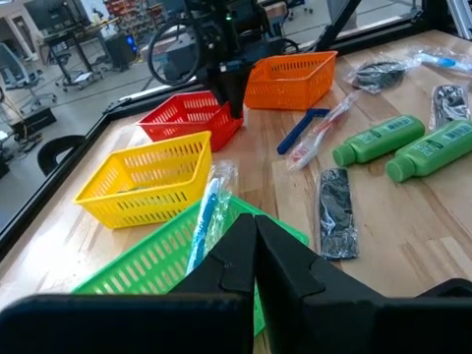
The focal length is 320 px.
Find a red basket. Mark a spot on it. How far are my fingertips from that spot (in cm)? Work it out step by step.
Where the fingertips would meet: pixel (255, 235), depth ~ 11.0 cm
Red basket: pixel (190, 113), depth ~ 55.2 cm
Ahead = object depth - fingertip depth = 55.2 - 11.0 = 44.2 cm
Right of the fingertips ~ -7.2 cm
Down from the fingertips ~ -13.4 cm
Straight-line distance = sqrt(ahead**2 + right**2 + down**2) = sqrt(44.2**2 + (-7.2)**2 + (-13.4)**2) = 46.7 cm
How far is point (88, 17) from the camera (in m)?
3.895
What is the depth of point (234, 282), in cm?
6.2
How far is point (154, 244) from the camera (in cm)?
26.4
